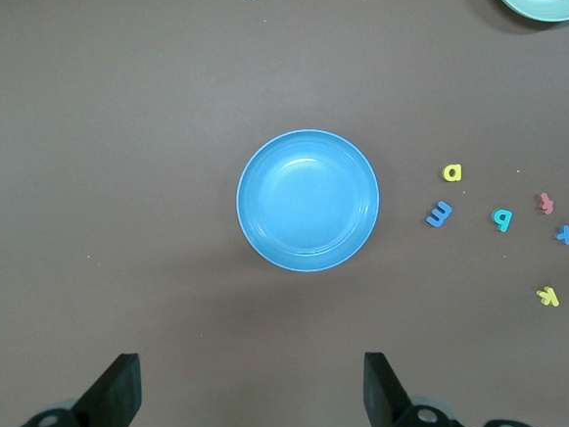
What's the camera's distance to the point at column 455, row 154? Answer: About 21.7 inches
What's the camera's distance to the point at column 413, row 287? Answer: About 22.6 inches
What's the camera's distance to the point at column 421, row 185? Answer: About 21.8 inches
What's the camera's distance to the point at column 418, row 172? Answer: About 21.7 inches
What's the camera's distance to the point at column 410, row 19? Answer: About 20.5 inches
